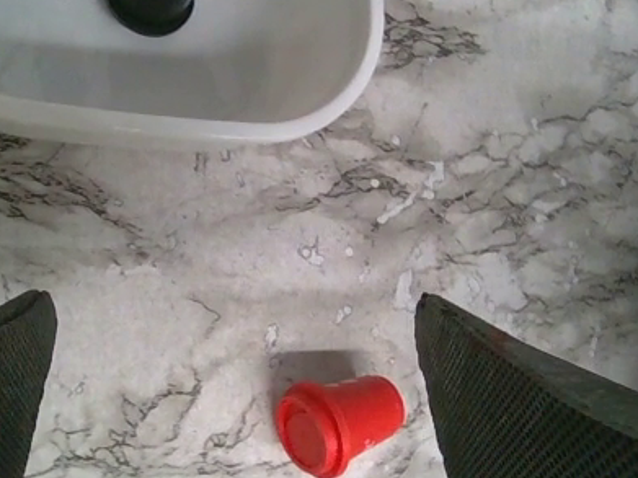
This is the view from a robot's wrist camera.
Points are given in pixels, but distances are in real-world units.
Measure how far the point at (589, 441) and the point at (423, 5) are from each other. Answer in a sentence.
The 3D distance between the point at (589, 441) and the point at (423, 5) comes to 27.5 centimetres.
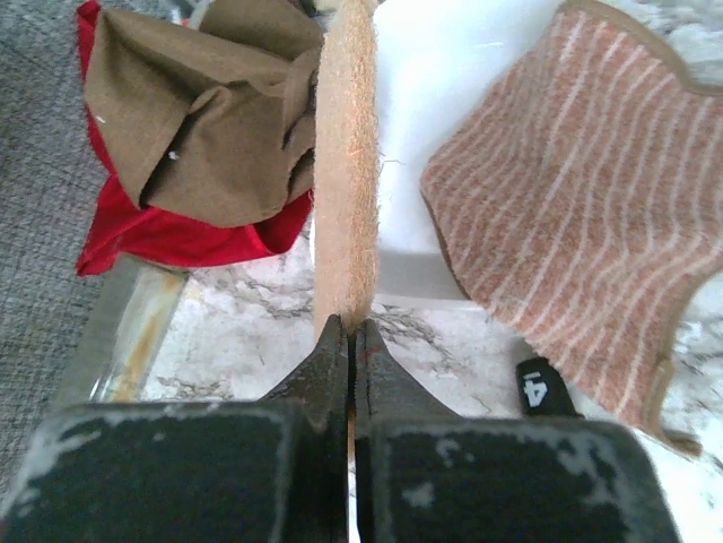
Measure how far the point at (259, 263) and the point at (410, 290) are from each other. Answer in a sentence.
The 3D distance between the point at (259, 263) and the point at (410, 290) comes to 15.4 centimetres.
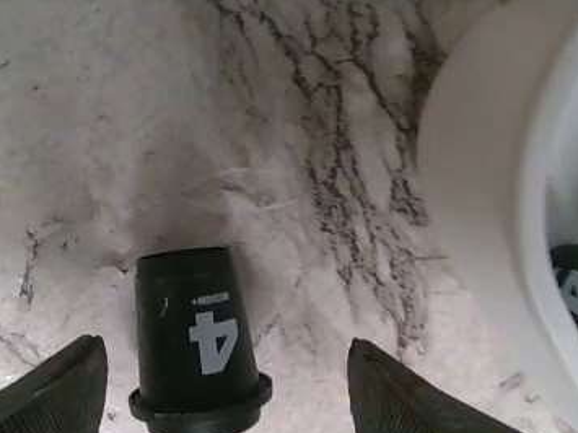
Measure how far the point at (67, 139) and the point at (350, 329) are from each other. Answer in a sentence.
The 3D distance between the point at (67, 139) and the point at (350, 329) comes to 9.7 centimetres.
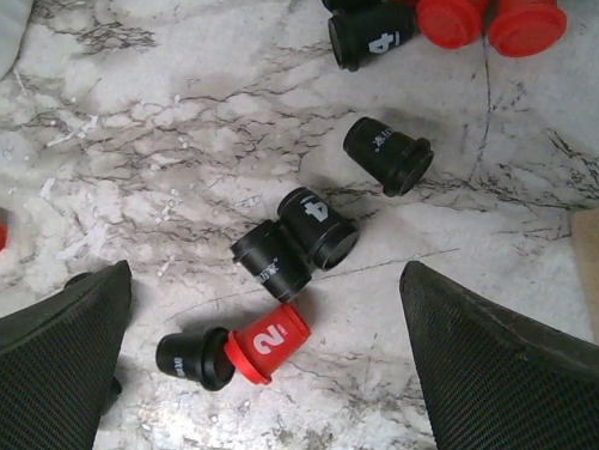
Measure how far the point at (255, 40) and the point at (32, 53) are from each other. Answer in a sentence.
The 3D distance between the point at (255, 40) and the point at (32, 53) comes to 18.3 centimetres.
